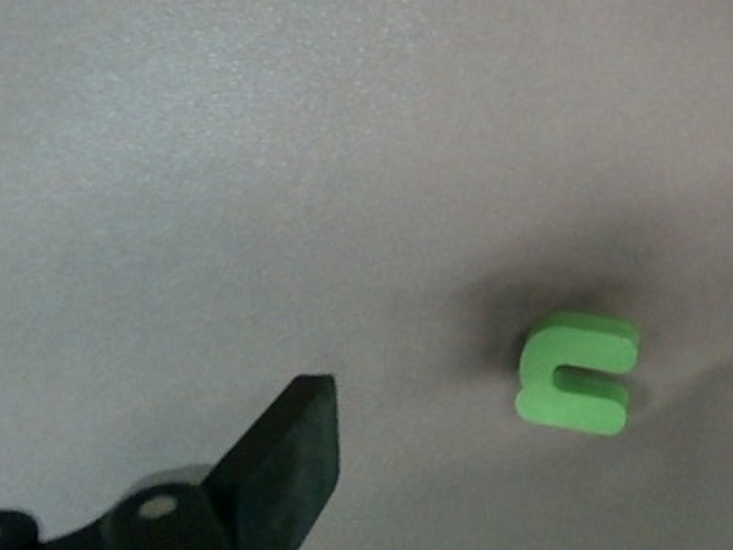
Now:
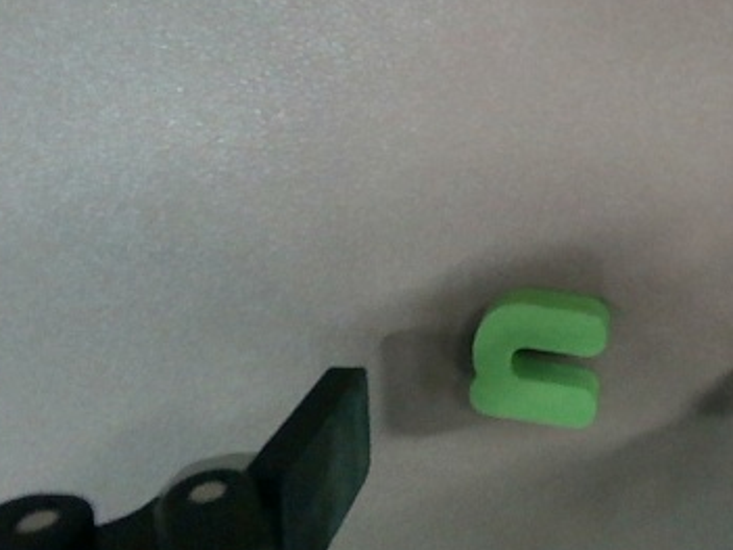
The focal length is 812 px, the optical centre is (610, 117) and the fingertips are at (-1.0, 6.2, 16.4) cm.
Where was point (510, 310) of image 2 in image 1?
[552, 331]
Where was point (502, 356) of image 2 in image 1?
[544, 371]
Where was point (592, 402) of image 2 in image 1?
[622, 412]
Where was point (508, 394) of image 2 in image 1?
[548, 403]
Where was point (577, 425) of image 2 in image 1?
[608, 432]
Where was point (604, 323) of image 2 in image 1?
[635, 343]
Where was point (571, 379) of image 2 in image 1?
[604, 392]
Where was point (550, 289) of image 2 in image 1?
[585, 306]
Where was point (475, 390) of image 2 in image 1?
[520, 399]
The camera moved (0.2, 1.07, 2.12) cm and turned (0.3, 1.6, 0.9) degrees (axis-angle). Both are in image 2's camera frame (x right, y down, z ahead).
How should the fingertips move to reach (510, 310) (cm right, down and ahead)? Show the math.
In image 1: (552, 331)
Lens distortion: small
Corrected for the turn = (552, 331) rotated by (-0.3, -1.6, -0.9) degrees = (532, 337)
Disparity in y = 337 - 310 = 27 px
Pixels from centre = 337 - 117 = 220 px
Depth = (focal length * move down - pixels from centre * move ahead) / disparity = (812 * 1.07 - 220 * 2.12) / 27 = (868.84 - 466.4) / 27 = 402.44 / 27 = 14.9 cm
Right of the camera = (x - centre x) * depth / focal length = (510 - 610) * 14.9 / 812 = -1.8 cm
Down from the camera = (y - centre y) * depth / focal length = (310 - 117) * 14.9 / 812 = 3.5 cm
Offset = (right, down, depth) - fingertips = (-1.8, 3.5, 14.9) - (-1.0, 6.2, 16.4) = (-0.8, -2.7, -1.5) cm
Between the fingers? no
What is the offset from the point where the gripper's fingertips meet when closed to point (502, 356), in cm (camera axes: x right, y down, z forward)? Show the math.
In image 1: (544, 371)
Lens distortion: small
Corrected for the turn = (544, 371) rotated by (-0.3, -1.6, -0.9) degrees = (525, 378)
Disparity in x = 525 - 502 = 23 px
Pixels from centre = 525 - 610 = -85 px
Depth = (focal length * move right - pixels from centre * move ahead) / disparity = (812 * 0.2 - (-85) * 2.12) / 23 = (162.4 - (-180.2)) / 23 = 342.6 / 23 = 14.9 cm
Right of the camera = (x - centre x) * depth / focal length = (502 - 610) * 14.9 / 812 = -2.0 cm
Down from the camera = (y - centre y) * depth / focal length = (356 - 117) * 14.9 / 812 = 4.4 cm
Offset = (right, down, depth) - fingertips = (-2.0, 4.4, 14.9) - (-1.0, 6.2, 16.4) = (-1.0, -1.8, -1.5) cm
Between the fingers? no
